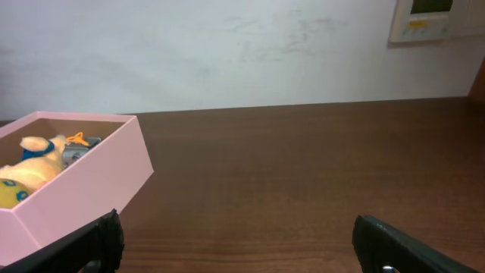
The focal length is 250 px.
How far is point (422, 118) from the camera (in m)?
0.520
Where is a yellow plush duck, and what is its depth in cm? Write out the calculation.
Location: (39, 167)
Endpoints: (21, 183), (54, 137)
Size in pixels = sqrt((54 - 21)^2 + (183 - 137)^2) = 57 px
True size: about 7.7 cm
Distance from the camera = focal length * true size / size in pixels = 250 * 7.7 / 57 = 33.8 cm
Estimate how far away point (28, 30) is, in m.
0.538
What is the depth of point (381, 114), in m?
0.548
